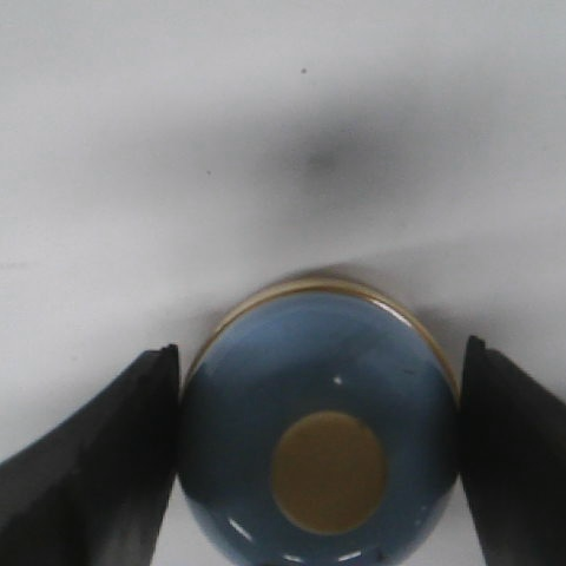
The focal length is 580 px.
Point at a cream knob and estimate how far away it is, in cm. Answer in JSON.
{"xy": [328, 471], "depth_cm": 10.1}
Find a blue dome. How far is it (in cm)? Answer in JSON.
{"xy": [322, 390], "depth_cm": 10.2}
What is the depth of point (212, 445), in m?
0.10
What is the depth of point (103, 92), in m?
0.15
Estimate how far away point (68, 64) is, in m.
0.15
